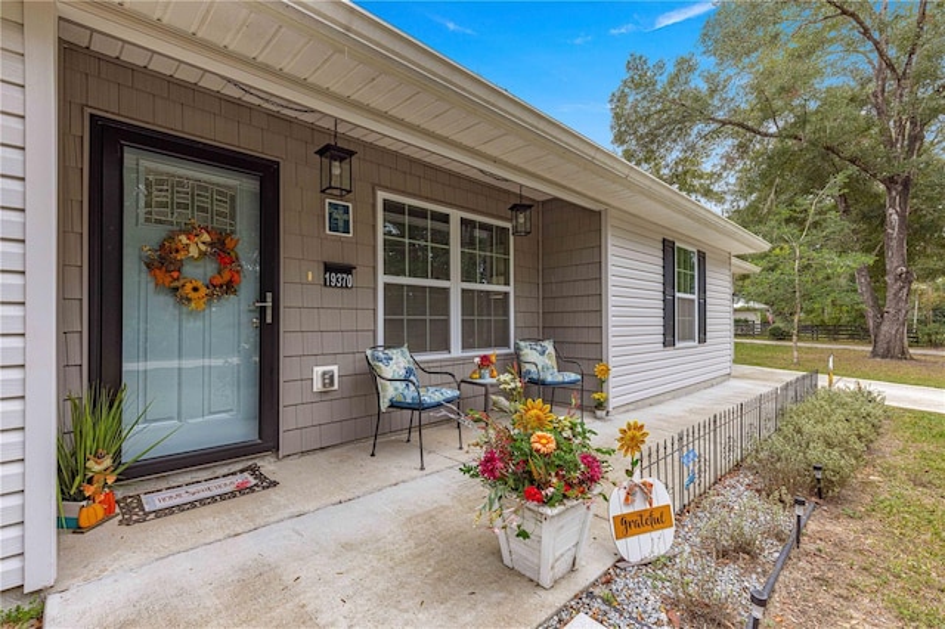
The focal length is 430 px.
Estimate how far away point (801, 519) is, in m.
2.179
